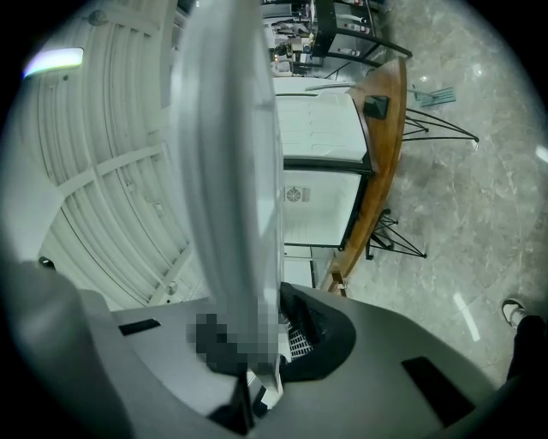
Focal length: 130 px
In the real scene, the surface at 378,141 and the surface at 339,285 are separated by 95.8 inches, point to point.
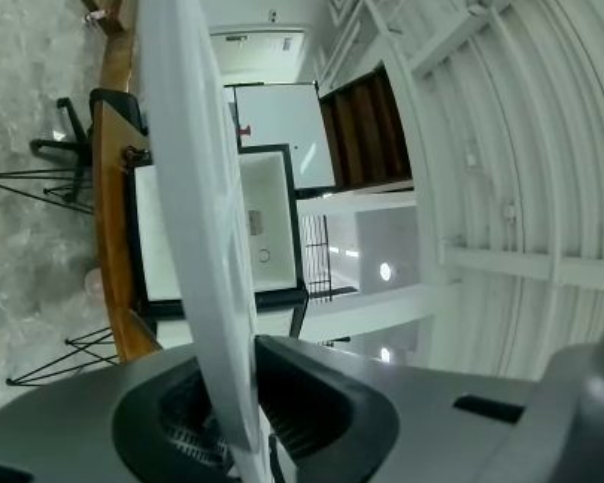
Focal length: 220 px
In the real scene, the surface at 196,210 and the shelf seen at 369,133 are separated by 109.9 inches, point to point.
